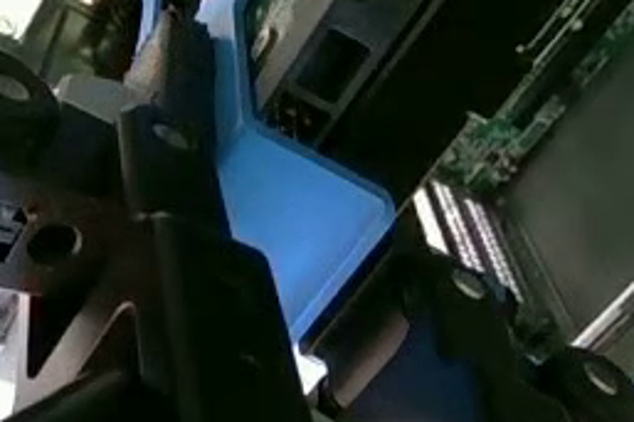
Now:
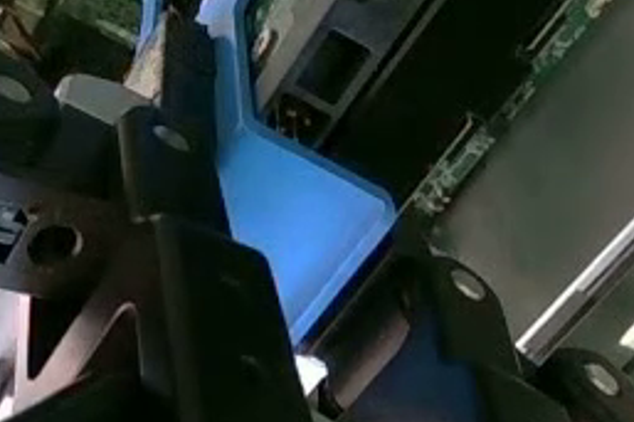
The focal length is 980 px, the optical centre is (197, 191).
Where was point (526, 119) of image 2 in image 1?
[600, 87]
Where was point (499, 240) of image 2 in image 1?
[578, 207]
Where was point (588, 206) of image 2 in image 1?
out of view
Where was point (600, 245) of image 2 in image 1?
out of view
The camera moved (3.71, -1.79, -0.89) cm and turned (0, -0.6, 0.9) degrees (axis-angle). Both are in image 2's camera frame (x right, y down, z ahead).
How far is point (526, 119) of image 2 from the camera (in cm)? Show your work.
Match in image 1: (600, 87)
Lens distortion: small
Without the rotation = (600, 87) rotated by (0, 0.6, -0.9) degrees = (610, 80)
Shift in x = 610 − 526 = 84 px
Pixels from centre = 610 − 197 = 413 px
Depth = (focal length × move right − pixels from centre × move ahead) ÷ shift = (980 × 3.71 − 413 × (-0.89)) ÷ 84 = (3635.8 − (-367.57)) ÷ 84 = 4003.37 ÷ 84 = 47.7 cm
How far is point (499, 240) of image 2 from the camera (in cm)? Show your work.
Match in image 1: (578, 207)
Lens distortion: small
Without the rotation = (578, 207) rotated by (0, 0.6, -0.9) degrees = (590, 201)
Shift in x = 590 − 499 = 91 px
Pixels from centre = 590 − 197 = 393 px
Depth = (focal length × move right − pixels from centre × move ahead) ÷ shift = (980 × 3.71 − 393 × (-0.89)) ÷ 91 = (3635.8 − (-349.77)) ÷ 91 = 3985.57 ÷ 91 = 43.8 cm
